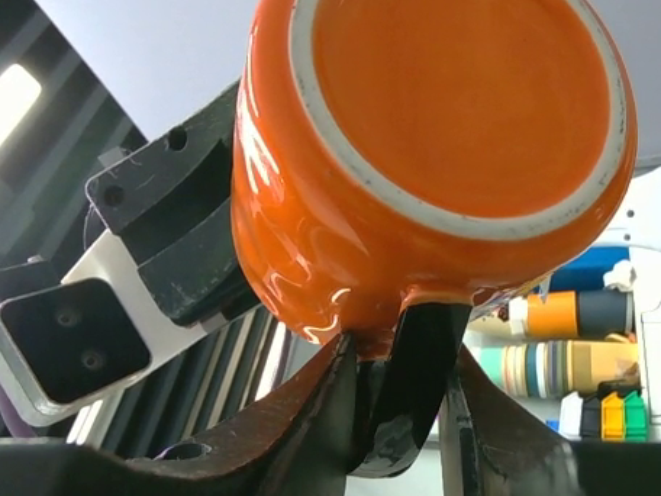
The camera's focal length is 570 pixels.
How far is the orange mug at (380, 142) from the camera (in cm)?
11.3
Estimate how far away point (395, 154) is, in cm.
10.1
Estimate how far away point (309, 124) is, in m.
0.097
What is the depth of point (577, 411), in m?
2.448
